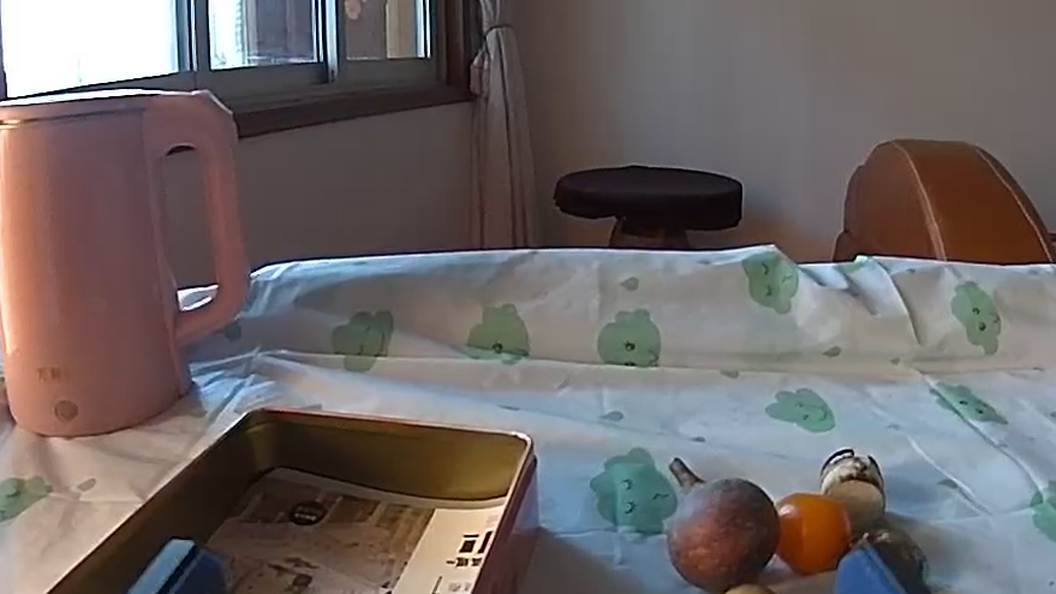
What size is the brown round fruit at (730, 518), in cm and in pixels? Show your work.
Physical size ≈ 4.8 cm
Opposite edges: (695, 587), (750, 481)
Apparent size = √((750 - 695)² + (587 - 481)²) = 119 px
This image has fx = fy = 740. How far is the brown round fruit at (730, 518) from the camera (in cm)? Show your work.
Distance from the camera = focal length · physical size / apparent size = 740 · 4.8 / 119 = 29.8 cm
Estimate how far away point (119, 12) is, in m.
1.211
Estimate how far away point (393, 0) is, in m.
2.178
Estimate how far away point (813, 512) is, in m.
0.296
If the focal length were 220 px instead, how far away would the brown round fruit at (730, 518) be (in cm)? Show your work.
Distance from the camera = focal length · physical size / apparent size = 220 · 4.8 / 119 = 8.9 cm
